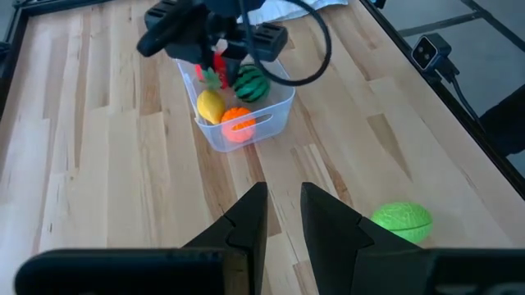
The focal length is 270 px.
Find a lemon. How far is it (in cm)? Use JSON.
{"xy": [210, 102], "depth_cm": 39.1}
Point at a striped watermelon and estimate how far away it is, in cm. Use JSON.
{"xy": [252, 83], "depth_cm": 40.6}
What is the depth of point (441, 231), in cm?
33.3
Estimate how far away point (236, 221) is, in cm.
7.1
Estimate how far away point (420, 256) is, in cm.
4.0
